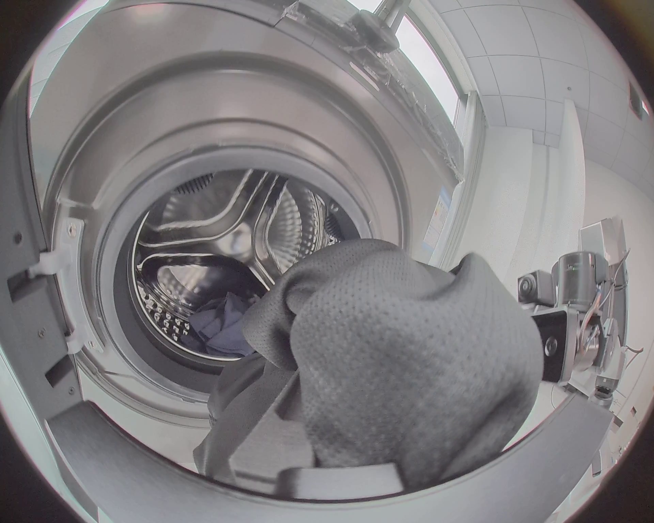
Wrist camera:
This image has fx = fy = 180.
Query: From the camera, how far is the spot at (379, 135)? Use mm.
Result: 156 mm, roughly.
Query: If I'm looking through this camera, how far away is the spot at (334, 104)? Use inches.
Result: I'd say 5.0 in.
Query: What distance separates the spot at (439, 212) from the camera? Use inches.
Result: About 10.7 in from the camera.
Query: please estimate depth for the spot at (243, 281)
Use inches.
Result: I'd say 17.1 in.
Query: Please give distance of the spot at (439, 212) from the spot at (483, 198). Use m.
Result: ~2.373 m
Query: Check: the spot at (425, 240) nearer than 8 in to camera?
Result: no
